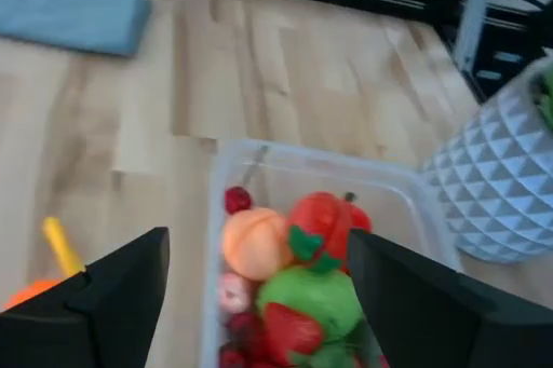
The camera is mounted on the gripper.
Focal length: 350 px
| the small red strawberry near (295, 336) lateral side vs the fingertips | right |
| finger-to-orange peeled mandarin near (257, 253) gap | 120 mm |
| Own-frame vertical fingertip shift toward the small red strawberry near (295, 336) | down |
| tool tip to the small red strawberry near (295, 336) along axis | 58 mm |
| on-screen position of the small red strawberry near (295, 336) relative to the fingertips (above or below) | below |
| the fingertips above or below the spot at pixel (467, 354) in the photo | above |
